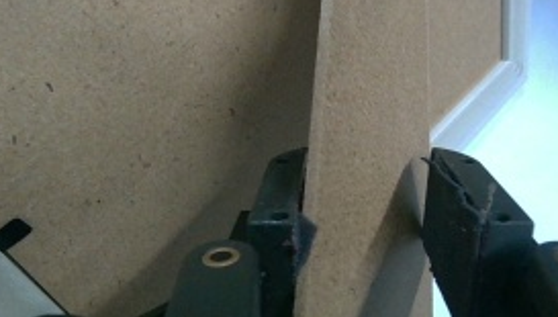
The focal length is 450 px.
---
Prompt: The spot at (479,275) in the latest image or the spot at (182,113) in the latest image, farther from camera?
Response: the spot at (182,113) in the latest image

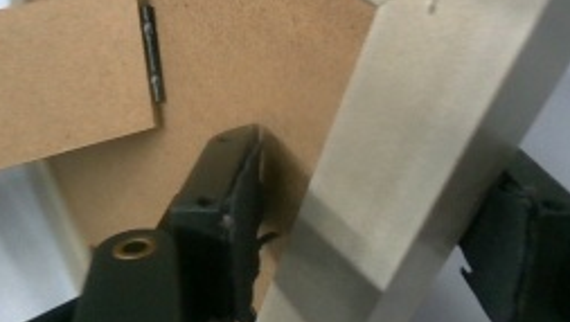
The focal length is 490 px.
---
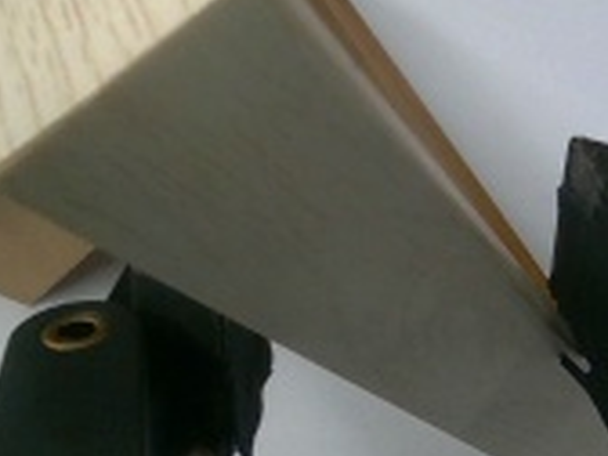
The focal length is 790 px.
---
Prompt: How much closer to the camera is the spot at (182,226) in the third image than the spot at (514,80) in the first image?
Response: 182 mm

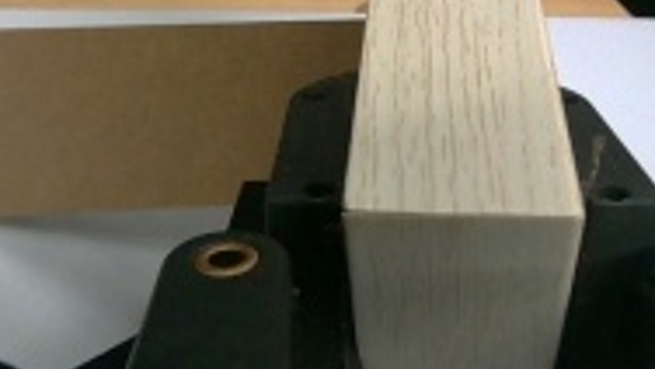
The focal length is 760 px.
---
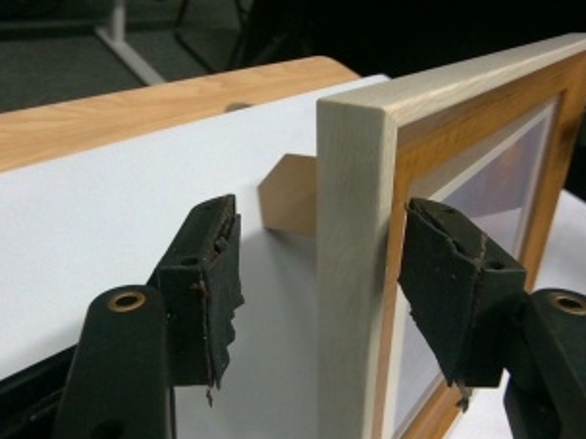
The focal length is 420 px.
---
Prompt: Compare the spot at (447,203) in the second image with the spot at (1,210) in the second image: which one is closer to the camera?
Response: the spot at (447,203) in the second image

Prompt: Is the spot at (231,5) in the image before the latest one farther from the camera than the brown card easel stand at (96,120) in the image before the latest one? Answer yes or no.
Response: yes

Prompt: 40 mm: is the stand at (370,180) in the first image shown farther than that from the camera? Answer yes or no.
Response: yes

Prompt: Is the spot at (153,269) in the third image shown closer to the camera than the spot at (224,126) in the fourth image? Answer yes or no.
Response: yes

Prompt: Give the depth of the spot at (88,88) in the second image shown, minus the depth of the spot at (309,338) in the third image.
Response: 81 mm

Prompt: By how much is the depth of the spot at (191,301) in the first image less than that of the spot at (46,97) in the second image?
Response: 96 mm

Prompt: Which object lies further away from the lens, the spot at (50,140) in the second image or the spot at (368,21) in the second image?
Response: the spot at (50,140) in the second image

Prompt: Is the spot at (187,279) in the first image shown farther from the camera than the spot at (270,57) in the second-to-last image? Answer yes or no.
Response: no

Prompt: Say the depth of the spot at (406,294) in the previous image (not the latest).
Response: 75 mm

